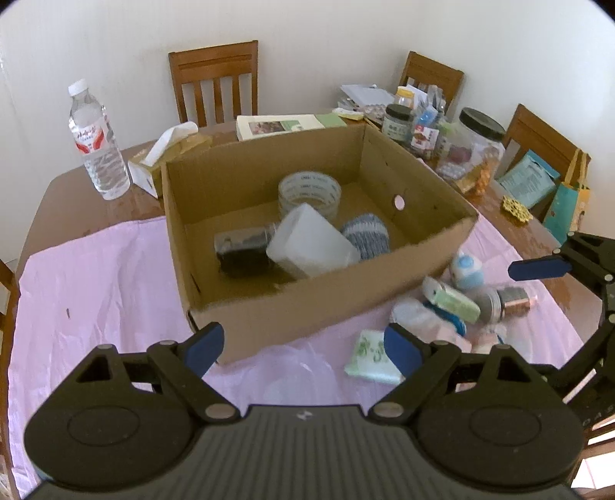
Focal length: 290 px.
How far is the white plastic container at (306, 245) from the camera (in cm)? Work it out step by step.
True size ≈ 6.4 cm
Opposite edges: (290, 273), (333, 226)
Apparent size = √((333 − 290)² + (273 − 226)²) = 64 px
Depth = focal length × true size / apparent size = 290 × 6.4 / 64 = 29.0 cm
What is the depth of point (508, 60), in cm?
72.6
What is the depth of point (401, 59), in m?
1.255
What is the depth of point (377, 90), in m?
1.219
